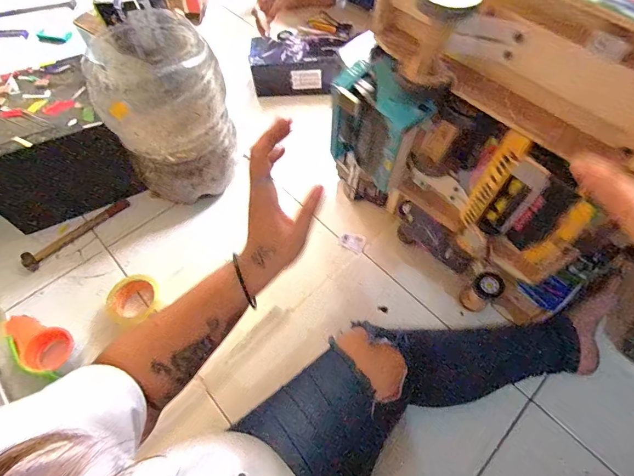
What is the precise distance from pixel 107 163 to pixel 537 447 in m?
1.020

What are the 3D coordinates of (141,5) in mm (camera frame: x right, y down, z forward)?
(-354, -468, 699)

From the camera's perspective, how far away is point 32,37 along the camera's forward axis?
1.180 meters

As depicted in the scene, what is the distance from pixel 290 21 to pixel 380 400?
1273 mm

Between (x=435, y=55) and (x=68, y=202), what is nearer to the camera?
(x=435, y=55)

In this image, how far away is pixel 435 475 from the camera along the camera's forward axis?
0.594 metres

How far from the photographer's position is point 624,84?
260mm

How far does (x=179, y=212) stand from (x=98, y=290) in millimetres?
239

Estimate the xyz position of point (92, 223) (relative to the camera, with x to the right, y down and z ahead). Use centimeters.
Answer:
(-51.9, -3.4, 80.3)

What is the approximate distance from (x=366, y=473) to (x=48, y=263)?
76.3 centimetres

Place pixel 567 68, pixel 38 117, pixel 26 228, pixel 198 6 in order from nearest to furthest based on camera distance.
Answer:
pixel 567 68 → pixel 38 117 → pixel 26 228 → pixel 198 6

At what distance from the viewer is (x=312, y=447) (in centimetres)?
44.0

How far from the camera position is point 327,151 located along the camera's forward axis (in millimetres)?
1199

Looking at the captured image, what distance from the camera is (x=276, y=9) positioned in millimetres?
1070

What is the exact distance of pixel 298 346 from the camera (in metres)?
0.666

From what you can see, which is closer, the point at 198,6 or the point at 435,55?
the point at 435,55

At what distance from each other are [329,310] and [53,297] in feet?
1.924

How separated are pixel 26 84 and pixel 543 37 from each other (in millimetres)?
956

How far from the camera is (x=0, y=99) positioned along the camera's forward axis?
29.21 inches

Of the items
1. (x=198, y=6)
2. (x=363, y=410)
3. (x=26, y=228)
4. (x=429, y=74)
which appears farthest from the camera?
(x=198, y=6)

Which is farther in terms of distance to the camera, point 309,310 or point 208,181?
point 208,181

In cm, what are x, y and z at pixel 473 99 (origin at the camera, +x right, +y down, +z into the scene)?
(15.9, -14.0, 35.1)

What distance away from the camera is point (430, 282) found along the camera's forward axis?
70.7 cm
